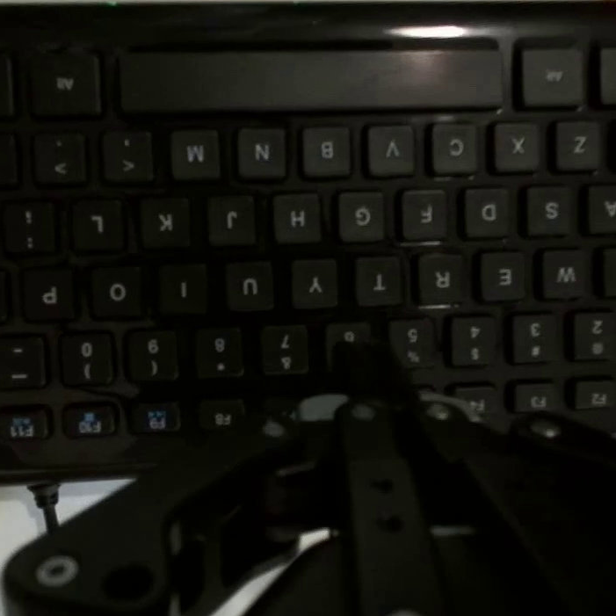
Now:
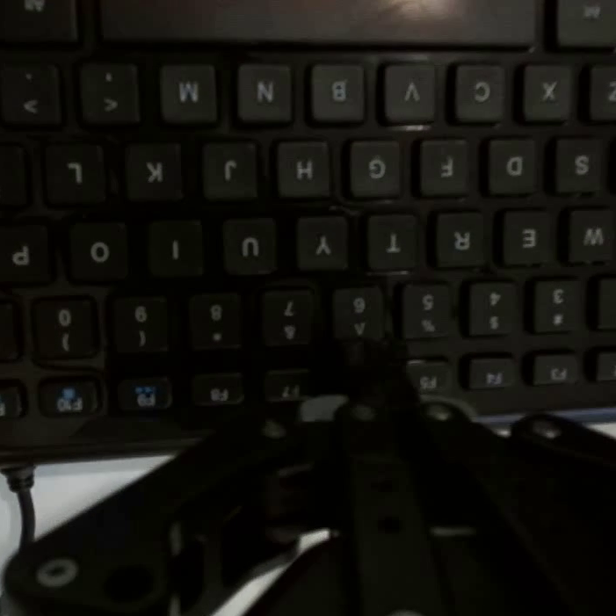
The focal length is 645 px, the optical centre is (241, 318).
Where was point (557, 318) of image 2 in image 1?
[535, 350]
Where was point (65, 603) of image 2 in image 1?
on the gripper
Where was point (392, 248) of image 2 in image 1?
[378, 286]
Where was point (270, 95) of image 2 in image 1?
[266, 154]
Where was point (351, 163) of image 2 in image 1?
[339, 211]
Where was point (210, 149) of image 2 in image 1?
[214, 202]
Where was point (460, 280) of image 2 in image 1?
[442, 315]
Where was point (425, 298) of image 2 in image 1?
[410, 331]
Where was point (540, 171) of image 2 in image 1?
[514, 217]
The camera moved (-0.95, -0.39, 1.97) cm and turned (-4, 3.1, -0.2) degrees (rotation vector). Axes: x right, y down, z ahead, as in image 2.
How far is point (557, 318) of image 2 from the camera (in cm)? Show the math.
Same point in image 1: (535, 350)
Lens distortion: small
Corrected for the turn = (535, 350) rotated by (4, -3.1, 0.2) degrees = (494, 306)
Disparity in x = 494 - 557 = -63 px
Pixels from centre = 494 - 241 = 253 px
Depth = (focal length · move right - pixels from centre · move ahead) / disparity = (645 · (-0.95) - 253 · 1.97) / (-63) = (-612.75 - 498.41) / (-63) = -1111.16 / (-63) = 17.6 cm
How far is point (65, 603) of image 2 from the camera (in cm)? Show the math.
Same point in image 1: it moves with the camera, so can't triangulate
Depth by eye ≈ 8.1 cm
